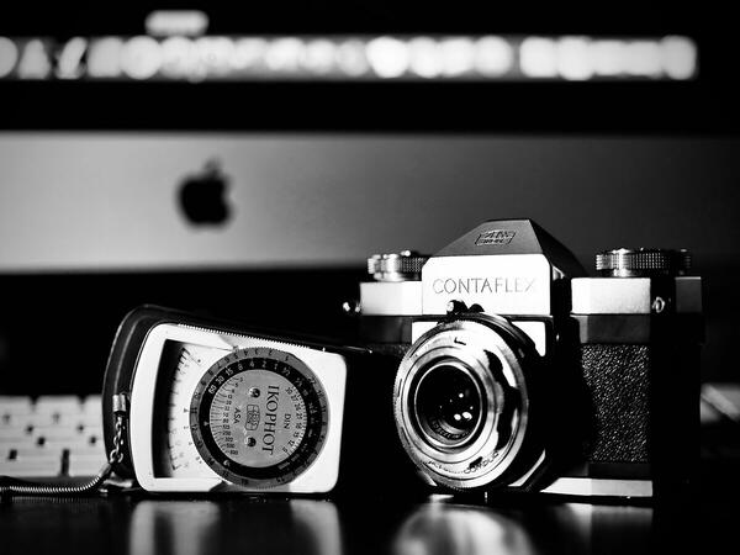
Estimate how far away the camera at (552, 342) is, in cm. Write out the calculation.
Opposite edges: (362, 335), (701, 335)
Real size ≈ 11.9 cm
Apparent size = 701 − 362 = 339 px
Focal length ≈ 1830 px
Distance from the camera = focal length × real size ÷ apparent size = 1830 × 11.9 ÷ 339 = 64.2 cm
